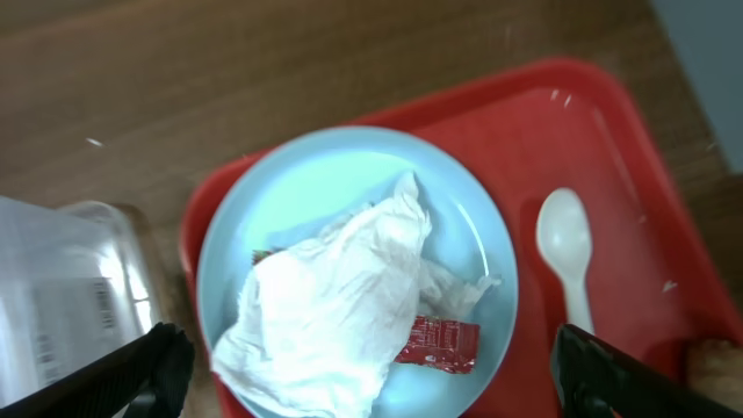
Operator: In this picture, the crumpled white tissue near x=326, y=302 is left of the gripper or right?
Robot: Left.
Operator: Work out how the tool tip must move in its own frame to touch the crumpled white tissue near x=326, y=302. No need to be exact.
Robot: 2 centimeters left, 7 centimeters down, 10 centimeters forward.
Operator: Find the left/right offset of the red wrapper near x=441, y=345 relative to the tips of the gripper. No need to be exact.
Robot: 4 centimeters right.
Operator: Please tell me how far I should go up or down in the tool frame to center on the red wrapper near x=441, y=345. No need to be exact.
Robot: 8 centimeters down.
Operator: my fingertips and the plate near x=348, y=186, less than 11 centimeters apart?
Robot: No.
